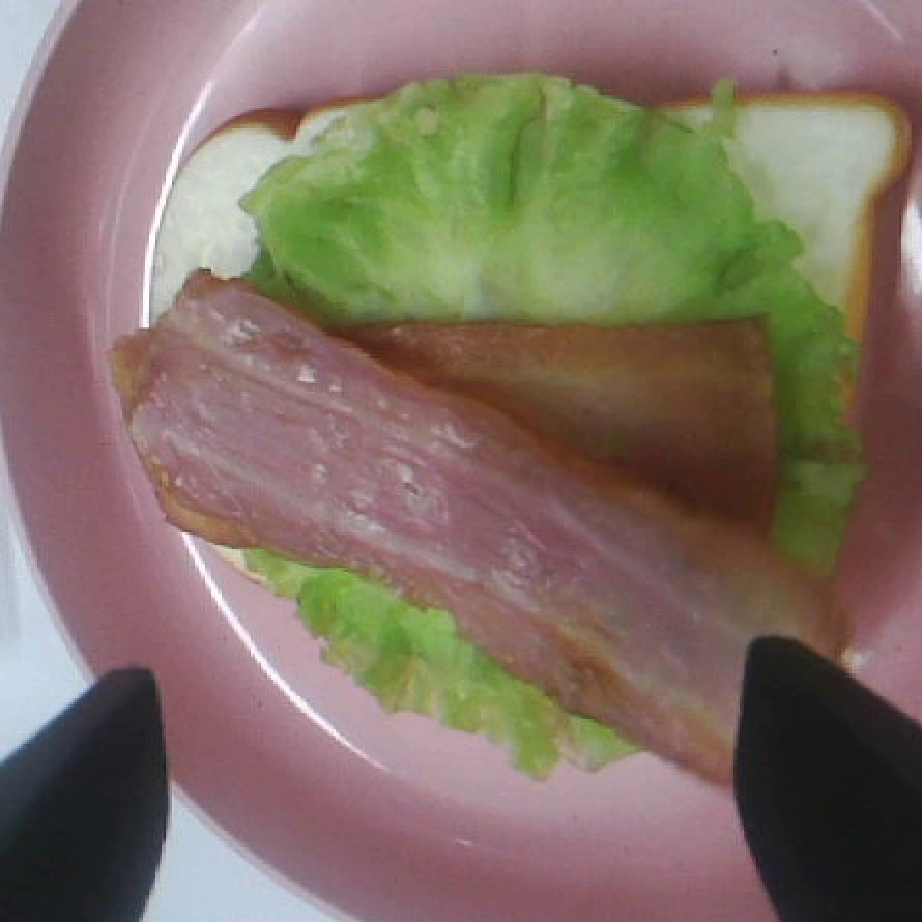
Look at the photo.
<question>How wide does the sandwich measure, in cm?</question>
<answer>13.2</answer>
<question>Need to know the nearer one: the lettuce seen at x=525, y=195 or the plate.</question>
<answer>lettuce</answer>
<question>Give me the range from the camera to the bacon seen at x=286, y=444. Measure in cm.</question>
<answer>18.0</answer>
<question>What's the distance to the sandwich from the camera position, in cm?</question>
<answer>17.4</answer>
